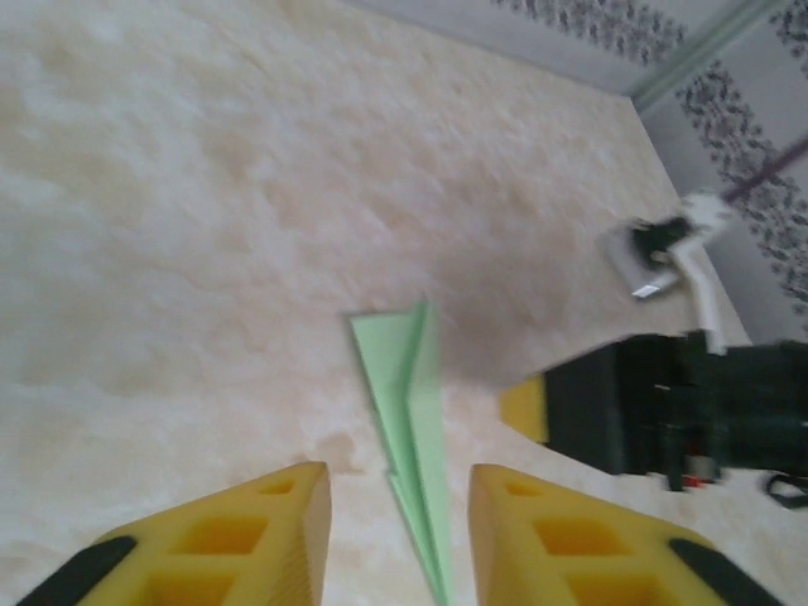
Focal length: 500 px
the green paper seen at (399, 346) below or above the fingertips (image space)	above
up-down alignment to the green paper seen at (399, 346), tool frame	10.5 centimeters down
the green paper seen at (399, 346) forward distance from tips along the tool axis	23.2 centimeters
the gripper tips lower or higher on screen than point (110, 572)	higher
